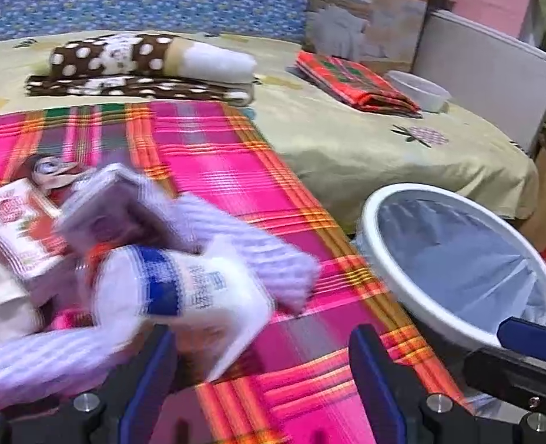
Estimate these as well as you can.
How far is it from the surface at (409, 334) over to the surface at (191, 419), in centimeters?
15.5 cm
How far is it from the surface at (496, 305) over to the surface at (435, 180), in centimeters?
44.4 cm
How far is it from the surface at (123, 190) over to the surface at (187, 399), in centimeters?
11.2 cm
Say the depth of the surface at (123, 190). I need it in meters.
0.172 m
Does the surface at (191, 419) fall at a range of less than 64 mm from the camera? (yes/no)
no
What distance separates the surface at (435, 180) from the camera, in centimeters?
76.2 cm
